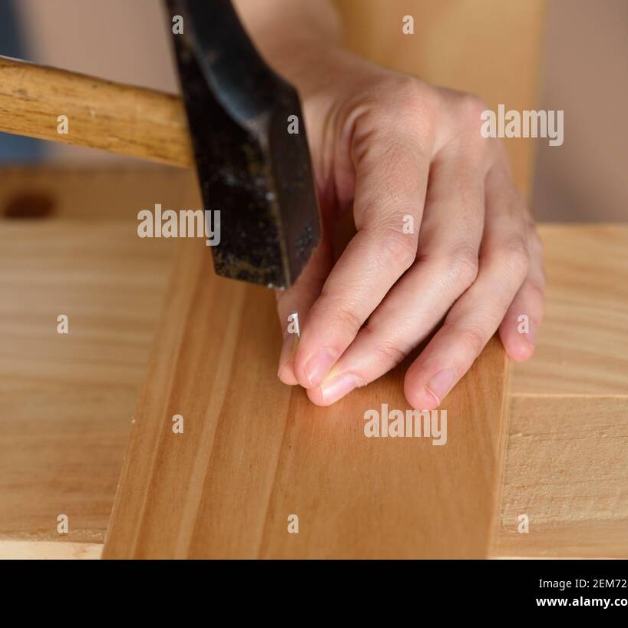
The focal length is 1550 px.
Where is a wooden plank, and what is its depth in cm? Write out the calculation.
Position in the image: (292, 447)
Edges: (139, 411), (495, 495)
Size in pixels = √((495 - 139)² + (495 - 411)²) = 366 px
Actual size ≈ 11.8 cm
Depth = focal length · actual size / size in pixels = 1550 · 11.8 / 366 = 50.0 cm
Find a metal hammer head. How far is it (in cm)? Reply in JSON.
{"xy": [239, 127], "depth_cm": 46.3}
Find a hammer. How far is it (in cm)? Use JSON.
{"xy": [123, 116], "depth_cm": 49.2}
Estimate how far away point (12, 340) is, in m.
0.60
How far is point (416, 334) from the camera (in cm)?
52.8
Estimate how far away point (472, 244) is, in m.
0.54
